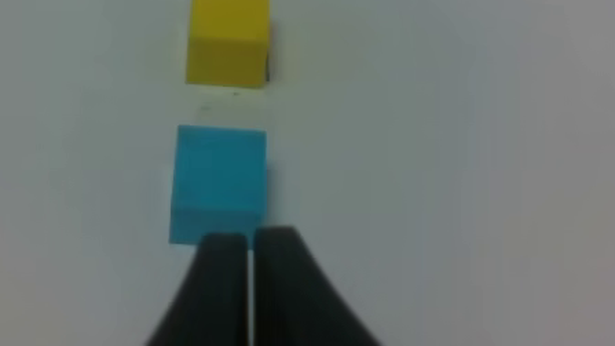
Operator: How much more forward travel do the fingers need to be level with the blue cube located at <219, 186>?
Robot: About 0.208 meters.
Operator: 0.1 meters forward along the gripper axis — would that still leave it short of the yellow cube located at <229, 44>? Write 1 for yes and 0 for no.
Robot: 1
